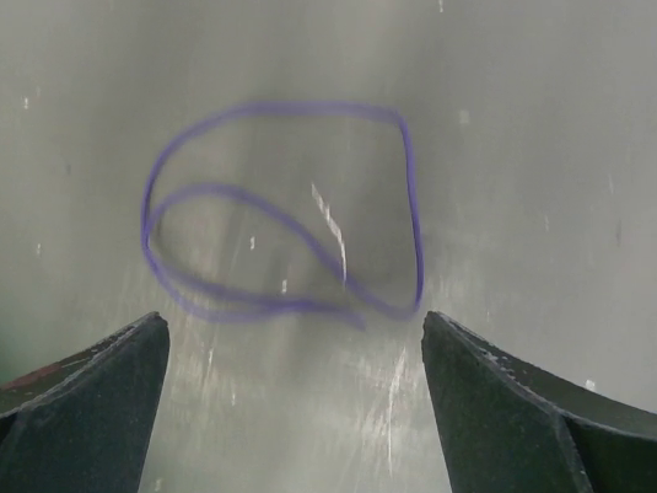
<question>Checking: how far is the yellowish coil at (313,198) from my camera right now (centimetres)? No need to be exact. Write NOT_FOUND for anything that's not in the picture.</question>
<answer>NOT_FOUND</answer>
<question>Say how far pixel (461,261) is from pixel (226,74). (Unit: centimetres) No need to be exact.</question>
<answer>11</answer>
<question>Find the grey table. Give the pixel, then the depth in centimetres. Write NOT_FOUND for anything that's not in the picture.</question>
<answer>(553,81), 18cm</answer>
